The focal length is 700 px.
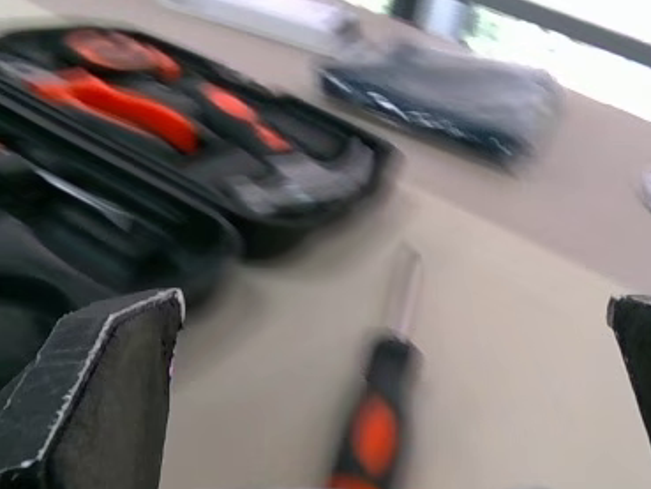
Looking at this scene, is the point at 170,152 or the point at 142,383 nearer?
the point at 142,383

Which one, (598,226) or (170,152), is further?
(598,226)

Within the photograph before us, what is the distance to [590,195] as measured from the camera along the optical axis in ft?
1.616

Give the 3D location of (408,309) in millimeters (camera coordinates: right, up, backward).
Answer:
(38, -30, -318)

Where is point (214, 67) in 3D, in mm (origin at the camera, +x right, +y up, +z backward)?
(-70, 111, -450)

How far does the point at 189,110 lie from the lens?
1.289ft

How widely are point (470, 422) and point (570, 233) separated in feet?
0.688

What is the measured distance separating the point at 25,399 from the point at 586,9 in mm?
883

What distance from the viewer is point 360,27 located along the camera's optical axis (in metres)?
0.753

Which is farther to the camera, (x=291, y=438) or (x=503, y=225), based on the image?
(x=503, y=225)

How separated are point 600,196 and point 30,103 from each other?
14.61 inches

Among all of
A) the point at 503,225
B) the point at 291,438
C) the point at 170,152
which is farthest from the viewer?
the point at 503,225

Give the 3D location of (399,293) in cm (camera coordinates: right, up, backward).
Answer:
(3.6, -2.4, -33.0)

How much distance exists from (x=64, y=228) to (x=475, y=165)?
303mm

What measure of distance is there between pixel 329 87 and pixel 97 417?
0.479m

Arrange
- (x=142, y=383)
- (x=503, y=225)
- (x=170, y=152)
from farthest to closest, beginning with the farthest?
(x=503, y=225) > (x=170, y=152) > (x=142, y=383)

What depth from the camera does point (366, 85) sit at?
0.517m

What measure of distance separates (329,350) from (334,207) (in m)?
0.088

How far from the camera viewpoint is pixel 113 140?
0.340 metres

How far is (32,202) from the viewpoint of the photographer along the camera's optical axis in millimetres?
308

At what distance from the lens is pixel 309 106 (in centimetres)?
42.4

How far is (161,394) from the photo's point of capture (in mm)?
92

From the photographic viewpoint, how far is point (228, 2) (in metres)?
0.650
